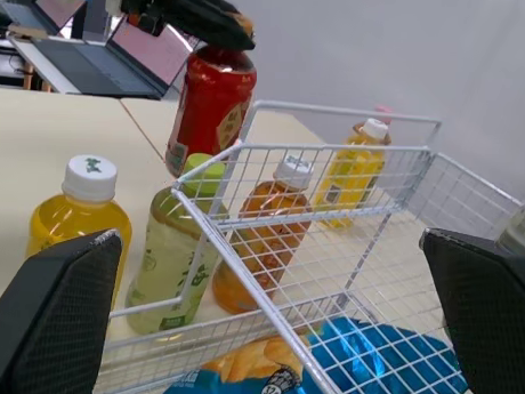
is the white cap @ (90, 182) thinner than 4.1 cm across
Return a boolean.

true

Camera-to-laptop @ (118, 62) range in centimetres?

around 120.6 cm

Work out how far the white cap @ (90, 182) is from the camera's viewpoint. Give it in centimetres.

around 25.6 cm

